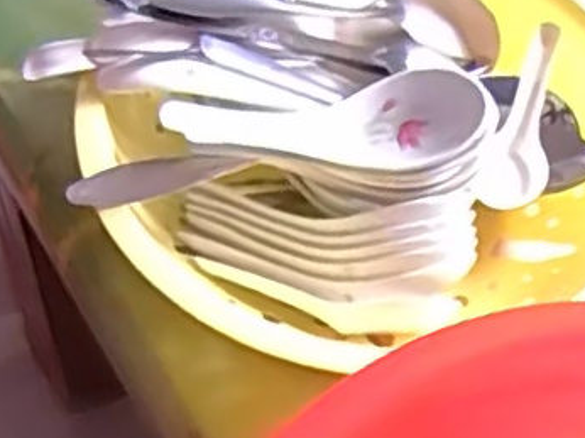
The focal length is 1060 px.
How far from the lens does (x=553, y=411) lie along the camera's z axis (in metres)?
0.389

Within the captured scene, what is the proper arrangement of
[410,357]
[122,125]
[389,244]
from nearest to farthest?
[410,357] → [389,244] → [122,125]

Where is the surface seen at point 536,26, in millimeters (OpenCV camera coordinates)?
(119, -94, 513)

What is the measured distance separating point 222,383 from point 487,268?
0.136 metres

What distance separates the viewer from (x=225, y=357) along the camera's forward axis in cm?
45.3

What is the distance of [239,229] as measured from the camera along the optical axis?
465 mm

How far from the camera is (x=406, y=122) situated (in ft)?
1.479

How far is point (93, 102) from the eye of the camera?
459 millimetres

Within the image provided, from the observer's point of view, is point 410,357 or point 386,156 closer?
point 410,357

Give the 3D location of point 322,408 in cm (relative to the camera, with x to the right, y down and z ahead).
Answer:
(1.0, 6.3, 35.1)

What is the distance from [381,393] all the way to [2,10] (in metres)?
0.328

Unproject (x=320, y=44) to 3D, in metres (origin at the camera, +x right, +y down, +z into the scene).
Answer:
(0.013, -0.079, 0.479)

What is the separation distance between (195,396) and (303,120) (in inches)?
4.97

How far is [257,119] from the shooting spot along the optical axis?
457mm

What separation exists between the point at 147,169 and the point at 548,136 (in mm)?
190

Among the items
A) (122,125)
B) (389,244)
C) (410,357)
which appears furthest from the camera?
(122,125)

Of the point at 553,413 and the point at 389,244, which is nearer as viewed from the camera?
the point at 553,413

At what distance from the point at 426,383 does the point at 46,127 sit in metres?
0.251

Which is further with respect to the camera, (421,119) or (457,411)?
(421,119)

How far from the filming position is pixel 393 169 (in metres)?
0.440

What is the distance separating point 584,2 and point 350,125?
14.9 centimetres

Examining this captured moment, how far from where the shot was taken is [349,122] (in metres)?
0.451

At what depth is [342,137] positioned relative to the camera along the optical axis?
45.0cm
